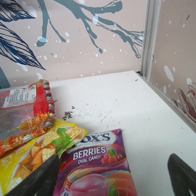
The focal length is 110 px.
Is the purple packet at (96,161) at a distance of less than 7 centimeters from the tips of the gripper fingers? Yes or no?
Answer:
No
